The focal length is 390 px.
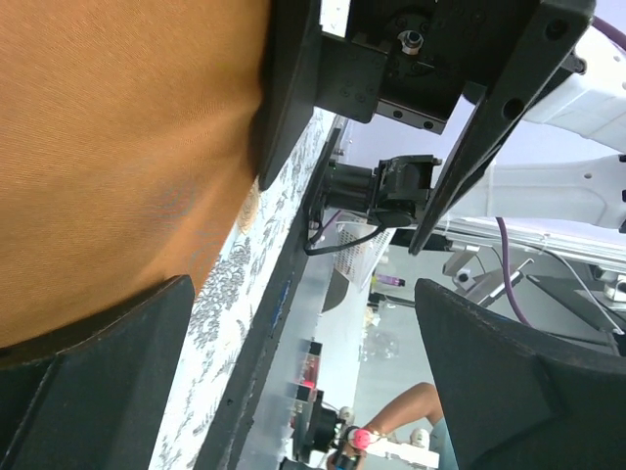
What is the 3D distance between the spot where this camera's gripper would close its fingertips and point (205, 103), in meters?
0.080

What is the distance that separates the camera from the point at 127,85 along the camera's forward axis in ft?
0.351

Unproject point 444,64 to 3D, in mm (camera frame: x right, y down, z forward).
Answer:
(73, -91, 199)

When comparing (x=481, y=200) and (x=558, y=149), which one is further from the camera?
(x=558, y=149)

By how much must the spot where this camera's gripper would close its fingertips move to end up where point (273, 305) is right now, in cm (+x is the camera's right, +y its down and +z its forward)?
(-3.0, 4.8, 22.5)

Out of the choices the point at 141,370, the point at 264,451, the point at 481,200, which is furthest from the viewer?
the point at 264,451

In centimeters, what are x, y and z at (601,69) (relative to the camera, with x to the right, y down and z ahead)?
(21.0, -12.0, 26.9)

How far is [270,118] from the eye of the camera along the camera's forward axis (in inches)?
8.08

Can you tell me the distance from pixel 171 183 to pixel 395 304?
3091 mm

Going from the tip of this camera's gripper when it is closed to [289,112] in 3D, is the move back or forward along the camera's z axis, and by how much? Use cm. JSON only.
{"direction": "forward", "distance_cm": 5.3}

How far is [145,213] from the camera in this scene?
127mm

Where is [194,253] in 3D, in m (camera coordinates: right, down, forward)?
(-0.049, 0.006, 0.169)

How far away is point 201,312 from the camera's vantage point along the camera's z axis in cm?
19.8

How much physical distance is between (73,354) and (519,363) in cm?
8.9

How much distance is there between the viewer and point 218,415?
26.4 centimetres

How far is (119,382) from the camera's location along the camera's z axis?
0.307 ft

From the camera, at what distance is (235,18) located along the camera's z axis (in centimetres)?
15.9

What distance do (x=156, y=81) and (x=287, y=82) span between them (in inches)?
3.61

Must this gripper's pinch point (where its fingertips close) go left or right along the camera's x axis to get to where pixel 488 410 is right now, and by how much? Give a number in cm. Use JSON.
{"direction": "right", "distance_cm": 4.5}

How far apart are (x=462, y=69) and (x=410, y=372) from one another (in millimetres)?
2983

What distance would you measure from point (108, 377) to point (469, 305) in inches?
3.80

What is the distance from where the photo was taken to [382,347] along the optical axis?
9.685 ft

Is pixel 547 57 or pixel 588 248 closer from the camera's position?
pixel 547 57

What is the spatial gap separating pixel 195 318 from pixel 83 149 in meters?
0.114

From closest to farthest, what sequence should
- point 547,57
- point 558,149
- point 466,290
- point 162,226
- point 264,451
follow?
1. point 162,226
2. point 547,57
3. point 264,451
4. point 558,149
5. point 466,290

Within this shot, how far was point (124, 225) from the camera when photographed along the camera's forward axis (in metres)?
0.118
